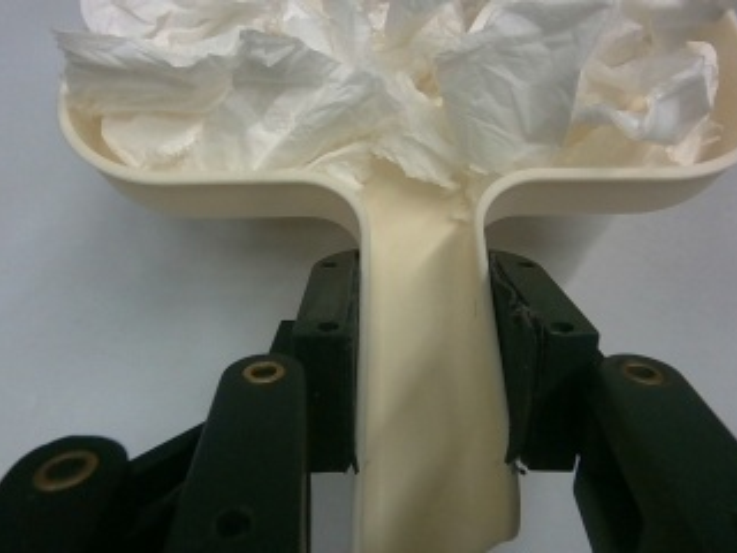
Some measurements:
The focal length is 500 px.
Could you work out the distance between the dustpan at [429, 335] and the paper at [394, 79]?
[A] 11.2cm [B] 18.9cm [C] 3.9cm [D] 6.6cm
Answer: D
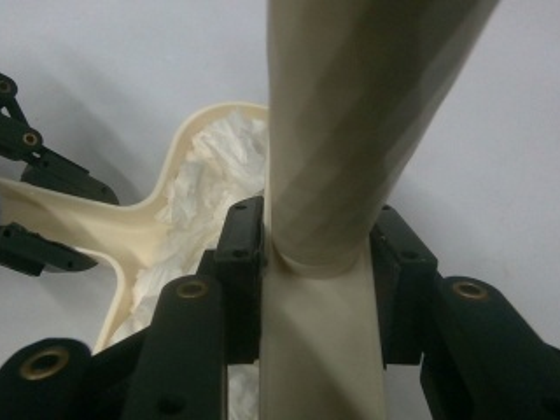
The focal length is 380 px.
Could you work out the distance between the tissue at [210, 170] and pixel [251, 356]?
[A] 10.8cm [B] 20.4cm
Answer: A
